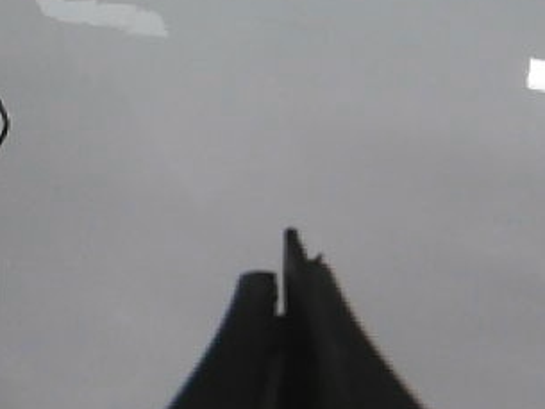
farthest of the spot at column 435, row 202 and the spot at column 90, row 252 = spot at column 90, row 252
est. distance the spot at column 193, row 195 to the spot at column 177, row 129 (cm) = 3.3
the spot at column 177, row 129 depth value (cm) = 42.5
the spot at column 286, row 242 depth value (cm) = 40.7
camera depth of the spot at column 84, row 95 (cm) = 44.2
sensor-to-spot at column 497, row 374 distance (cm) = 37.5
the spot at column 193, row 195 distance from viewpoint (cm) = 42.4
